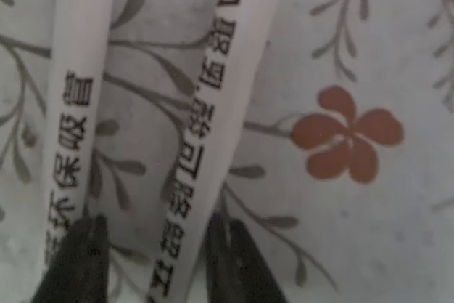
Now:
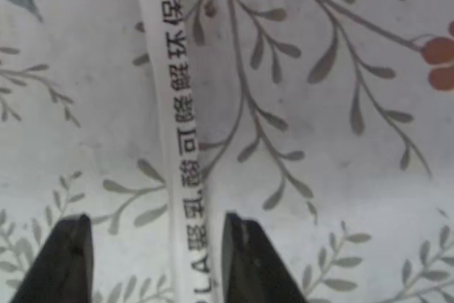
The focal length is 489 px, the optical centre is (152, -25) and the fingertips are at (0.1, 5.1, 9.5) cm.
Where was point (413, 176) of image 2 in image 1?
[315, 291]
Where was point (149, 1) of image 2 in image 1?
out of view
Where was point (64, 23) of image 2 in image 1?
out of view
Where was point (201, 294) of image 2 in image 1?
out of view
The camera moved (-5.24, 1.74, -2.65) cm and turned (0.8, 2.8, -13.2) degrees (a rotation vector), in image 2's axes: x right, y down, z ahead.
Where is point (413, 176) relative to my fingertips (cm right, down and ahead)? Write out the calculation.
Same point in image 1: (315, 291)
Lens distortion: small
Without the rotation = (315, 291) rotated by (-0.8, -2.8, 13.2) degrees = (214, 323)
Shift in x = 214 − 413 = -199 px
Pixels from centre = 214 − 152 = 62 px
Depth = (focal length × move right − pixels from centre × move ahead) / shift = (489 × (-5.24) − 62 × (-2.65)) / (-199) = (-2562.36 − (-164.3)) / (-199) = -2398.06 / (-199) = 12.1 cm
Right of the camera ≈ 6.5 cm
Down from the camera ≈ 4.7 cm
From the fingertips = (right, down, depth) − fingertips = (6.5, 4.7, 12.1) − (0.1, 5.1, 9.5) = (6.4, -0.4, 2.6) cm
Would closing now pinch that exact spot? no
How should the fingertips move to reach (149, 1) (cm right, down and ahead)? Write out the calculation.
Same point in image 1: out of view, so can't triangulate
Depth by eye ≈ 12.8 cm
Right of the camera = (x − centre x) × depth / focal length = (149 − 152) × 12.8 / 489 = -0.1 cm
Down from the camera = (y − centre y) × depth / focal length = (1 − (-25)) × 12.8 / 489 = 0.7 cm
From the fingertips = (right, down, depth) − fingertips = (-0.1, 0.7, 12.8) − (0.1, 5.1, 9.5) = (-0.2, -4.4, 3.3) cm
Would closing now pinch that exact spot? no
